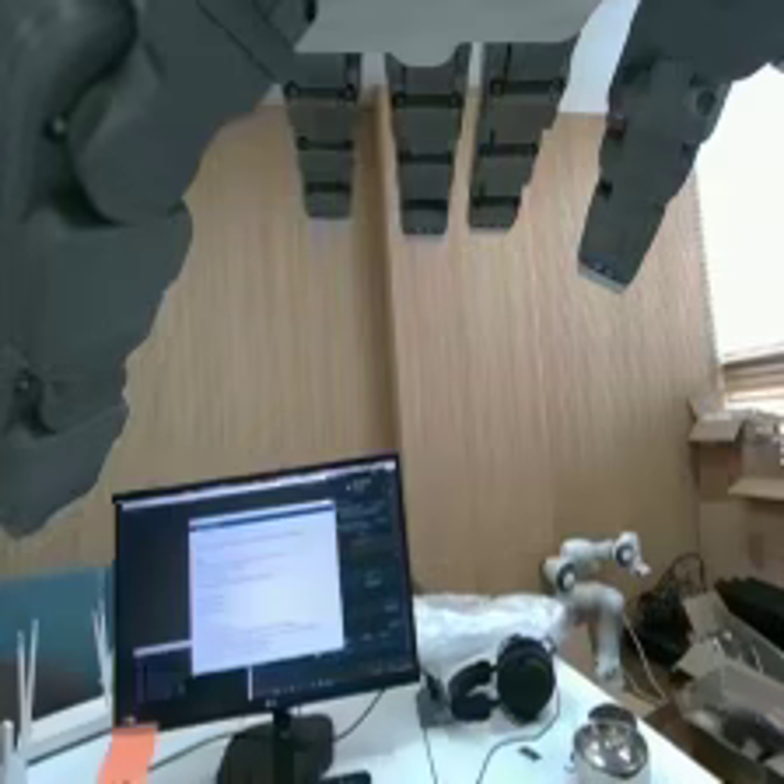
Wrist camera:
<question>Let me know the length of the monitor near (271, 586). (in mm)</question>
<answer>about 532 millimetres</answer>
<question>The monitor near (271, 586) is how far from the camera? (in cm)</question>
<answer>about 89.2 centimetres</answer>
